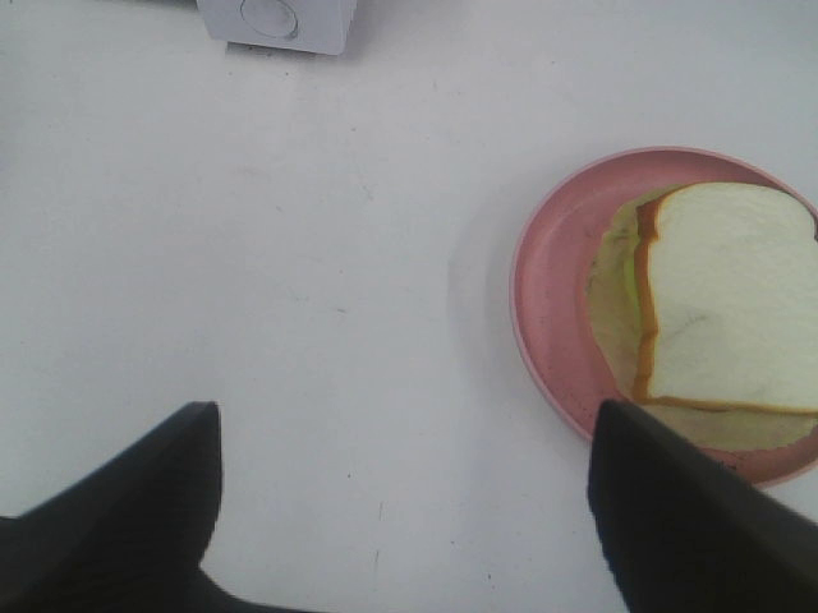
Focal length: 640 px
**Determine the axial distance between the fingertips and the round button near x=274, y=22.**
Estimated 13.6 in.

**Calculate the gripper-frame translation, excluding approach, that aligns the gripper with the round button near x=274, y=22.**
Slide 3.1 in left and 3.2 in up.

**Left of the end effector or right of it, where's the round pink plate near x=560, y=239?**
Looks like right.

